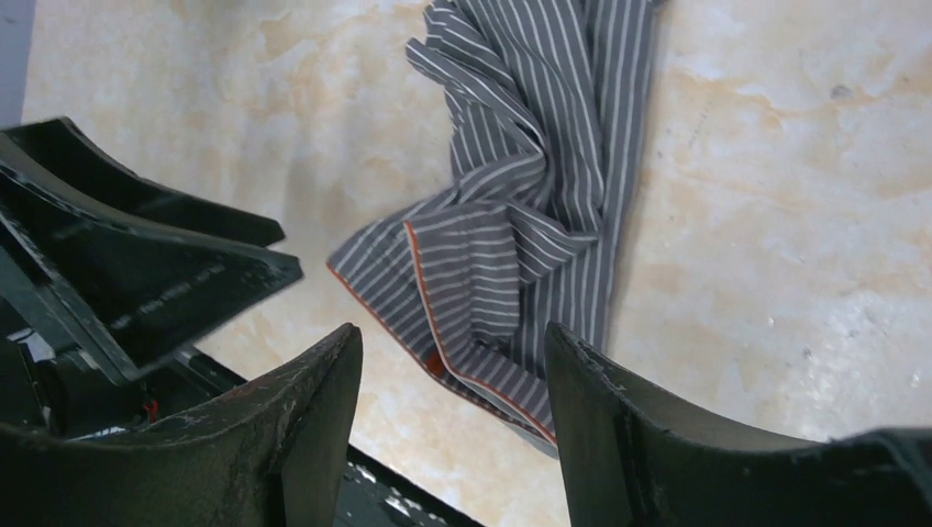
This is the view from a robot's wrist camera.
Query: Camera view: the striped cloth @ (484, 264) left or right of the gripper?
Result: right
Query: From the fingertips, how far forward (along the gripper axis) is the striped cloth (cm)? Roughly is fine. Just the number.
Result: 6
